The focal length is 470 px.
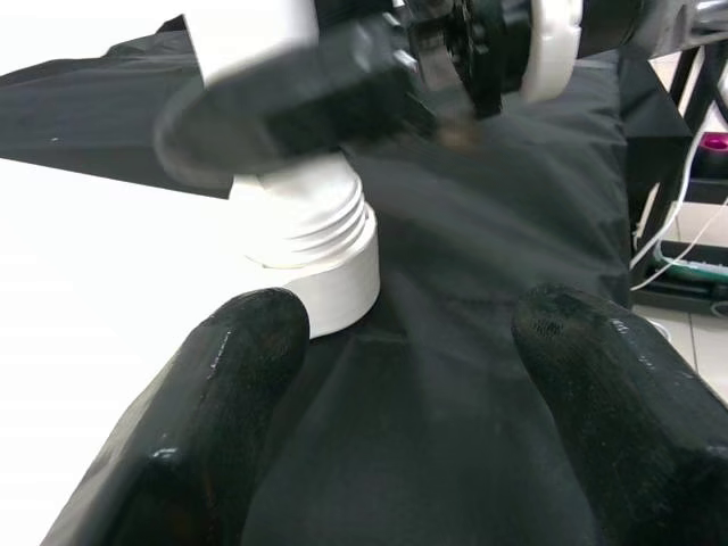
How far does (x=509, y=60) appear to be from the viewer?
130mm

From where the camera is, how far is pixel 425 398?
0.567 feet

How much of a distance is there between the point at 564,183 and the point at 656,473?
22.5 cm

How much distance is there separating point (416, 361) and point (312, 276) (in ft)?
0.184

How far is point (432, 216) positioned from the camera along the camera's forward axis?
250 mm

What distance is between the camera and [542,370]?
0.294 feet

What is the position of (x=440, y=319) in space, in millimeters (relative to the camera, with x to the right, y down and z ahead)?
(30, 20, 200)

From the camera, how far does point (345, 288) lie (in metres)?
0.175

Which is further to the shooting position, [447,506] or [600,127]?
[600,127]

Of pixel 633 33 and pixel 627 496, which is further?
pixel 633 33

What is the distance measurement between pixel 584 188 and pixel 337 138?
0.179m

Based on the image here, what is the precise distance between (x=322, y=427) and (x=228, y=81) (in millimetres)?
118

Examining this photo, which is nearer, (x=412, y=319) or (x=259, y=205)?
(x=259, y=205)

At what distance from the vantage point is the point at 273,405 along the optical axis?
0.277ft

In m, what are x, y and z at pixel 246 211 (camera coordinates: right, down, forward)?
(-0.041, -0.020, 0.155)

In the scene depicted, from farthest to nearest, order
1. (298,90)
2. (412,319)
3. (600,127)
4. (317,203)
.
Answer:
(600,127), (412,319), (317,203), (298,90)

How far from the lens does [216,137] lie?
0.124 m

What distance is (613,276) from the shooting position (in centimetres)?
21.0

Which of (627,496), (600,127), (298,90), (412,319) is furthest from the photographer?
(600,127)

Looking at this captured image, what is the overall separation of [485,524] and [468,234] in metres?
0.138

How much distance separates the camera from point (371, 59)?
112 mm

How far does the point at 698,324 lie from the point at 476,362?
98.0 cm

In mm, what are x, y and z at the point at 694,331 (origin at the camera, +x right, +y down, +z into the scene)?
(648, 120, 928)
